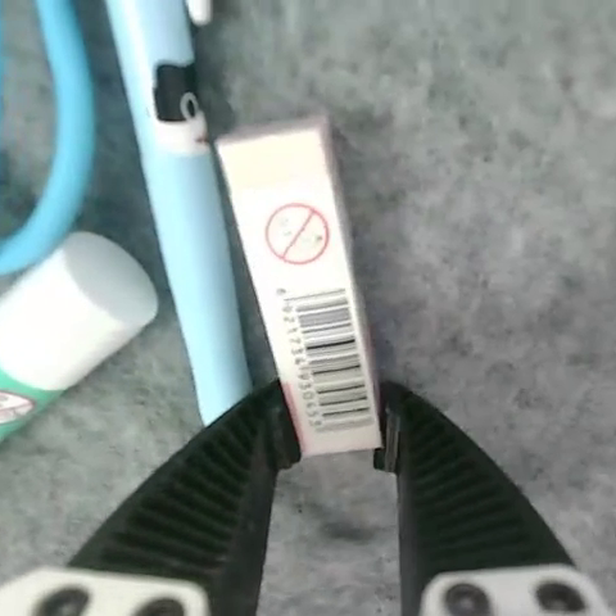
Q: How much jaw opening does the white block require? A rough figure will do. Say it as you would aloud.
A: seventeen millimetres
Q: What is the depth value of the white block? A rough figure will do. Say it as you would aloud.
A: ninety-nine millimetres
